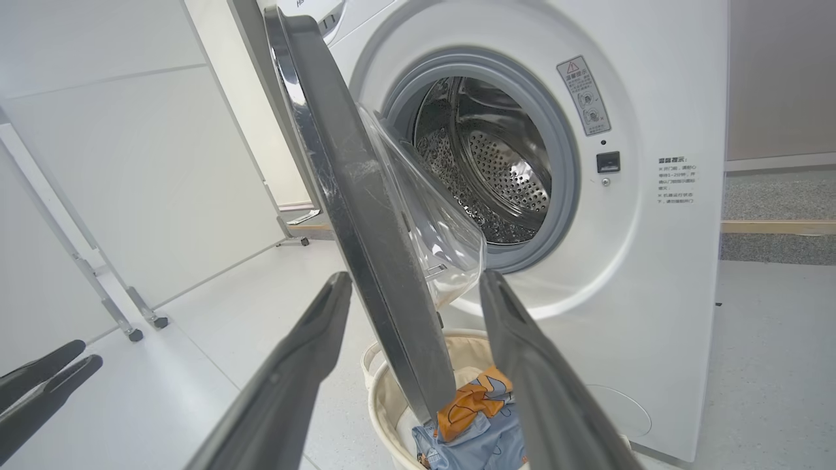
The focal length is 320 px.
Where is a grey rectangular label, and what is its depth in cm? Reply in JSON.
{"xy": [576, 74], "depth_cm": 33.5}
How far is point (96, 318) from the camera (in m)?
1.573
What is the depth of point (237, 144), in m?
1.963
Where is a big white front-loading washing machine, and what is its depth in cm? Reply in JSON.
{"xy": [556, 93], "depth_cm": 35.7}
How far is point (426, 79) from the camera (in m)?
0.453
